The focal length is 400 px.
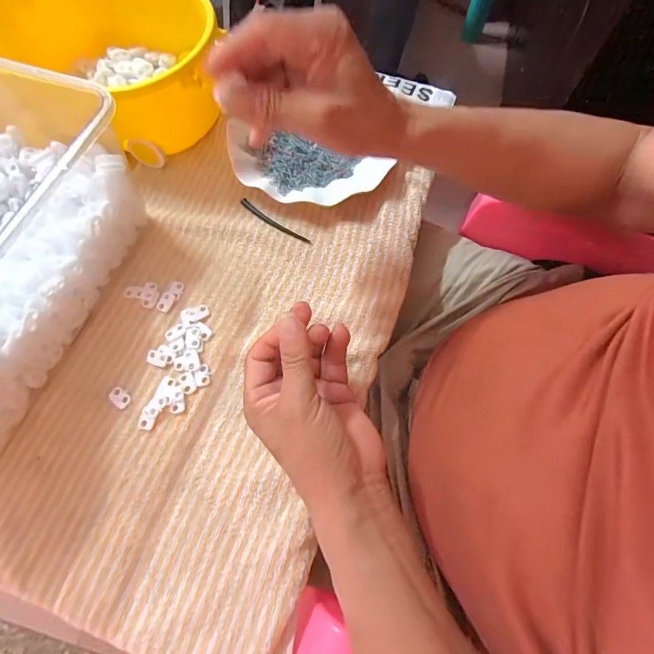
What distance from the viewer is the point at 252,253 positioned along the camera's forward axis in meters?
0.39

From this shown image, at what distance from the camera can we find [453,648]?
25.4 centimetres

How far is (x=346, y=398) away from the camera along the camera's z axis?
0.31 metres

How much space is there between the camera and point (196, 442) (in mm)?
332

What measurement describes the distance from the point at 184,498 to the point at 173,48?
1.575ft

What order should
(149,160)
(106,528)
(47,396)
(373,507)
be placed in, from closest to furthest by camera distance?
(373,507) → (106,528) → (47,396) → (149,160)

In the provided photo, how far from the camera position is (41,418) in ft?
1.12

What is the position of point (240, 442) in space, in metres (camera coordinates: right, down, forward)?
(-0.071, 0.092, 0.333)

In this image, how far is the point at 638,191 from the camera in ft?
1.05

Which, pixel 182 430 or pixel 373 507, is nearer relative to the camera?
pixel 373 507

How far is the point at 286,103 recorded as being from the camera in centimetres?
23.1

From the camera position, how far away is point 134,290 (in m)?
0.37

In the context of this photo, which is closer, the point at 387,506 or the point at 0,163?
the point at 387,506

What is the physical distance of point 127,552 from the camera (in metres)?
0.31

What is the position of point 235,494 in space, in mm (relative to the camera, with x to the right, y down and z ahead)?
(-71, 127, 320)

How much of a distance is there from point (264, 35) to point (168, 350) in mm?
254

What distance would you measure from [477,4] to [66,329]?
151.6 cm

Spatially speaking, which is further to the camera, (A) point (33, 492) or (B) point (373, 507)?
(A) point (33, 492)

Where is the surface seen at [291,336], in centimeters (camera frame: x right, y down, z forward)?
(-2.4, 0.5, 26.4)

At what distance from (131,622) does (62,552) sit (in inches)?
2.86

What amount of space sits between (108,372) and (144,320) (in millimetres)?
54

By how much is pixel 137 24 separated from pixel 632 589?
628 mm

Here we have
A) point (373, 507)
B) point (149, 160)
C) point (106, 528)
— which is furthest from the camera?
point (149, 160)
